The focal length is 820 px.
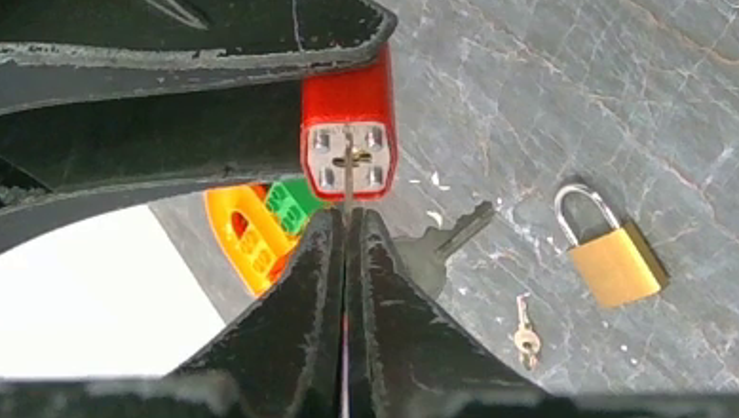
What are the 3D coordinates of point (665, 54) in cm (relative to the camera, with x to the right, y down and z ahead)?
(11.2, -5.8, 30.6)

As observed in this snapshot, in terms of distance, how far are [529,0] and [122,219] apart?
531 millimetres

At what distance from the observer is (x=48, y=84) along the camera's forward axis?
14.8 centimetres

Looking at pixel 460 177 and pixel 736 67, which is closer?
pixel 736 67

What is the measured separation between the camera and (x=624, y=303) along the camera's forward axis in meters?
0.383

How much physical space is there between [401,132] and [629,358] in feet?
0.523

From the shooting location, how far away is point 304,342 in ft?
0.286

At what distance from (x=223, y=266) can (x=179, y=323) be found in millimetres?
98

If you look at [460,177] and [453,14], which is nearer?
[453,14]

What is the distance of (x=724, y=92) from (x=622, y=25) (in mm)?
45

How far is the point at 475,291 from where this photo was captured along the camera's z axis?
460 mm

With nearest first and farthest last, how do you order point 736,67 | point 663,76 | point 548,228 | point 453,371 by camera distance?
point 453,371, point 736,67, point 663,76, point 548,228

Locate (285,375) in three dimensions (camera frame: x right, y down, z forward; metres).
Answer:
(-0.008, 0.015, 0.078)

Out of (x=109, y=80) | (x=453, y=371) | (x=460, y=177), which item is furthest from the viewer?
(x=460, y=177)

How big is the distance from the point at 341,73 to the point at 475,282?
31.1 cm

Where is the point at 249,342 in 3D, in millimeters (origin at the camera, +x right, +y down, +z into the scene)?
(-13, 14, 88)

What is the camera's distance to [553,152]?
37.0 cm

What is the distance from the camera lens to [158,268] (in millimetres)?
767

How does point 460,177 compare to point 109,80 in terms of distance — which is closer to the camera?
point 109,80

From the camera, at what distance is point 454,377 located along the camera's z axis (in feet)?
0.255

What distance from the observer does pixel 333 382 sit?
0.258 feet

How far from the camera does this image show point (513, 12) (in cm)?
34.9

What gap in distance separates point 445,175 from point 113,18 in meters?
0.290
